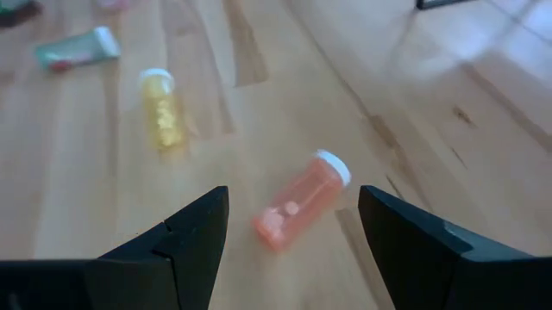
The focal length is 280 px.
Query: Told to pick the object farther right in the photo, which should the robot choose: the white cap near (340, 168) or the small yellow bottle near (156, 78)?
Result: the white cap
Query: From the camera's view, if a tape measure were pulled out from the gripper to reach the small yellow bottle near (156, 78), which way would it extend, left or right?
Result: left
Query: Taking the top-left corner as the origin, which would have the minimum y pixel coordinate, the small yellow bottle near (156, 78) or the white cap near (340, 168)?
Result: the small yellow bottle
